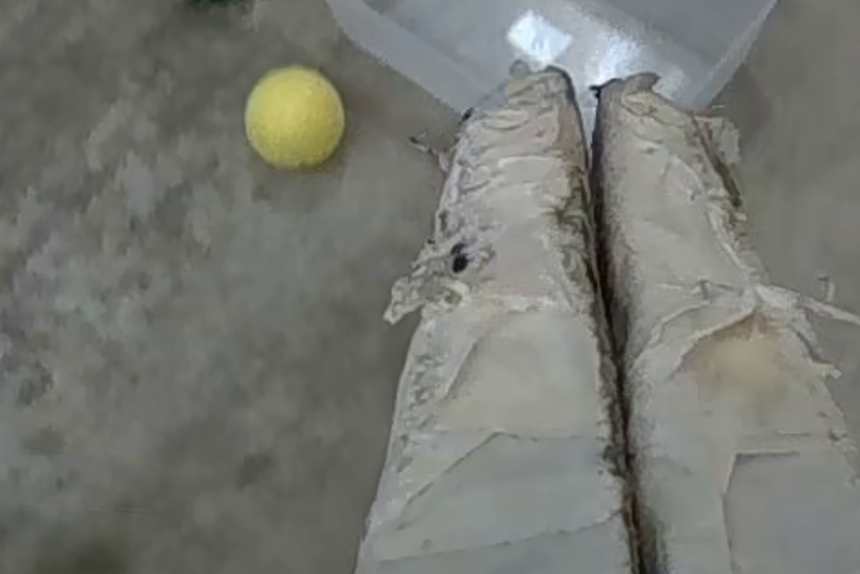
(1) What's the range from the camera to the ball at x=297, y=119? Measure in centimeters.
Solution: About 75.1 centimeters
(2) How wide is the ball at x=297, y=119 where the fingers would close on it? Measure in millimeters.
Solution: About 63 millimeters
